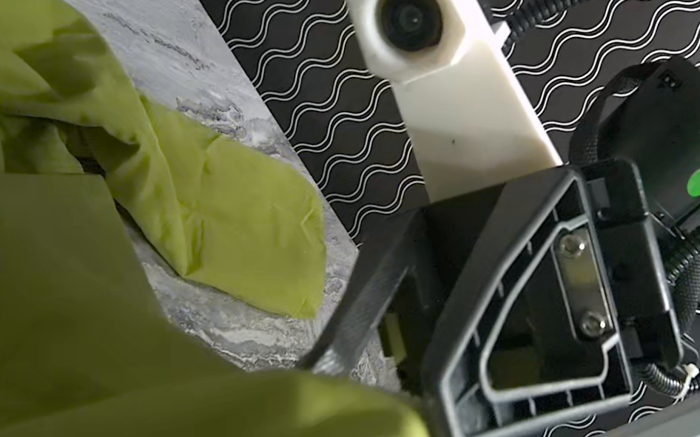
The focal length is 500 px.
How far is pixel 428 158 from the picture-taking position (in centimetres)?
15.9

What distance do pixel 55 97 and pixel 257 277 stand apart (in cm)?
18.4

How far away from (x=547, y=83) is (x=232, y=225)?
38.5 cm

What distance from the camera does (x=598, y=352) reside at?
0.116 metres

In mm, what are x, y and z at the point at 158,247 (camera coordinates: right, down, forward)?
(-126, 17, 388)

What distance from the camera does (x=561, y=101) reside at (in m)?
0.560

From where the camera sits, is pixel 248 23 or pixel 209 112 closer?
pixel 209 112

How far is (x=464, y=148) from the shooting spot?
152mm

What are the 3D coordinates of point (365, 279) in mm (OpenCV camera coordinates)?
(5, 15, 134)

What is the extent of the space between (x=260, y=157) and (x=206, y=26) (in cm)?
23.2

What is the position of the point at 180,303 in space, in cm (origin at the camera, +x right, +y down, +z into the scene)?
(-11.3, 5.5, 39.4)

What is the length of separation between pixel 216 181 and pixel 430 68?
32.3 cm

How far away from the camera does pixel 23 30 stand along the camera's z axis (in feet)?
1.107

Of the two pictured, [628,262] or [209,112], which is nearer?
[628,262]

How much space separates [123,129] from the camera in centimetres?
35.4

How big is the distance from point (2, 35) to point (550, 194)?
1.091ft

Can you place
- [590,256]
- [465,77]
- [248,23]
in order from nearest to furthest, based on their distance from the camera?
[590,256], [465,77], [248,23]

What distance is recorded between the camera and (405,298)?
15.4cm

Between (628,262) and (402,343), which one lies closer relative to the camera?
(628,262)

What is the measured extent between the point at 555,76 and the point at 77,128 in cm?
47.1

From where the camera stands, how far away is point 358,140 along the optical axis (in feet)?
2.184

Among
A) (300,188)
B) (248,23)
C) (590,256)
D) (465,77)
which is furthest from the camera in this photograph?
(248,23)

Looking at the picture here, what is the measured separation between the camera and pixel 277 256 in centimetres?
47.2
